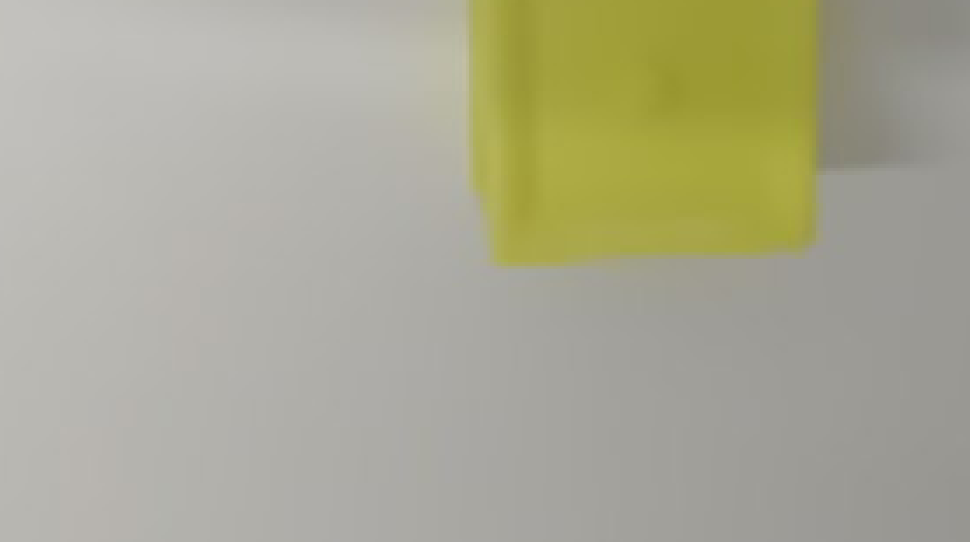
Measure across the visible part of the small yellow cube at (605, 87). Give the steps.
True size: about 5.6 cm
Endpoints: (474, 87), (814, 87)
Apparent size = 814 - 474 = 340 px
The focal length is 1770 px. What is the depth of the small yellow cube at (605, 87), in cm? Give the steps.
Distance = focal length * true size / apparent size = 1770 * 5.6 / 340 = 29.2 cm
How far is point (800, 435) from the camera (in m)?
0.36
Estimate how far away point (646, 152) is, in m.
0.29
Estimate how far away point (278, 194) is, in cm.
34.6
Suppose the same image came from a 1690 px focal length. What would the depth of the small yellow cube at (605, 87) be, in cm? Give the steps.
Distance = focal length * true size / apparent size = 1690 * 5.6 / 340 = 27.8 cm
